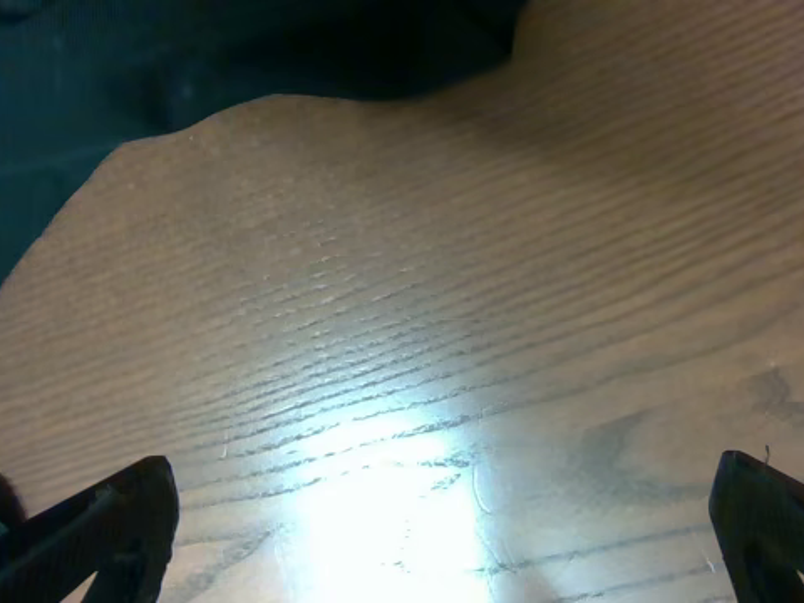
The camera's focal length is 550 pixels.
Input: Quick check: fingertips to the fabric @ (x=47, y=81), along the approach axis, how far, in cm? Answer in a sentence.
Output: In the pointing direction, the distance still to close between the jaws and the fabric @ (x=47, y=81) is 14.2 cm.
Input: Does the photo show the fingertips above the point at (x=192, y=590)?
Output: Yes.
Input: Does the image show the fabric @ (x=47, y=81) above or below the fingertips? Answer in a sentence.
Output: In the image, the fabric @ (x=47, y=81) is above the fingertips.
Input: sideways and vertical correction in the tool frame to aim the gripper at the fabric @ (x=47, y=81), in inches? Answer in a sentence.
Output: Aligning the claw with the fabric @ (x=47, y=81) in gripper coordinates takes 5.8 in left and 2.4 in up.
